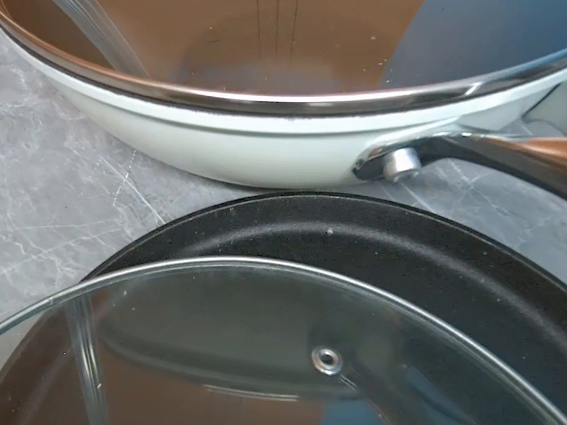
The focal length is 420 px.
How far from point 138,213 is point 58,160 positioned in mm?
67

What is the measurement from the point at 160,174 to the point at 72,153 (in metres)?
0.06

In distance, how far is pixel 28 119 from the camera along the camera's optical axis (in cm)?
26.0

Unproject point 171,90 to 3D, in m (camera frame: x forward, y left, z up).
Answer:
(0.128, 0.035, 0.034)

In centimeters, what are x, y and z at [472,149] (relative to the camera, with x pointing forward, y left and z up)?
(14.2, -5.7, 1.8)

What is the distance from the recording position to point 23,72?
29.0cm

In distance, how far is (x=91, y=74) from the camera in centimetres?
13.4

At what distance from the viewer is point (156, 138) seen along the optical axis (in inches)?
5.96

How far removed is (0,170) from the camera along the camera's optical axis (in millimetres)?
233

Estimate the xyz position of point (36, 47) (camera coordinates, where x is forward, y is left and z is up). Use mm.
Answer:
(140, 86, 53)

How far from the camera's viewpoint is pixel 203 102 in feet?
0.42

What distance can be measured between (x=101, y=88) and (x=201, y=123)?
0.04m

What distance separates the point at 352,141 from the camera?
14.1 centimetres

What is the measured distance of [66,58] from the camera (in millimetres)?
135

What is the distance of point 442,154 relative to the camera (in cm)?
14.8
